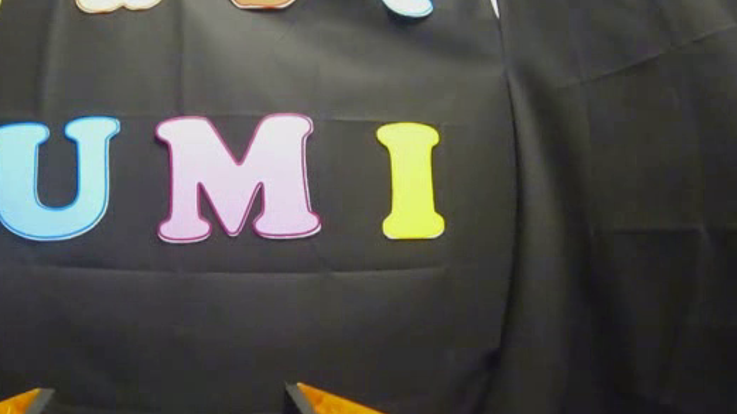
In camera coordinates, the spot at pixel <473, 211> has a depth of 117.2 cm.
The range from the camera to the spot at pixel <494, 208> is 120.0 cm.
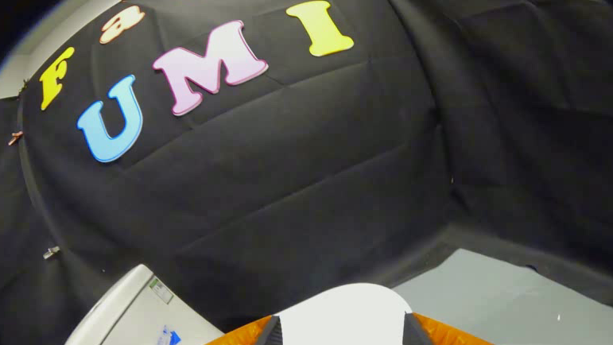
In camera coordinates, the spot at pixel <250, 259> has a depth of 86.6 cm.
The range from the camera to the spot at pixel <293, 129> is 83.7 cm.
